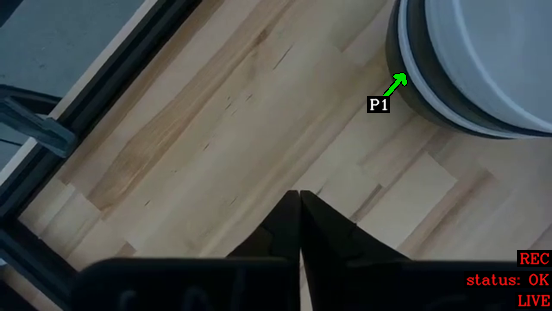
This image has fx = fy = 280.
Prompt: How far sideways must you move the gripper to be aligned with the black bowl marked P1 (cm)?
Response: right: 7.5 centimetres

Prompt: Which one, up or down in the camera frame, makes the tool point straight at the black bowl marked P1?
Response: up

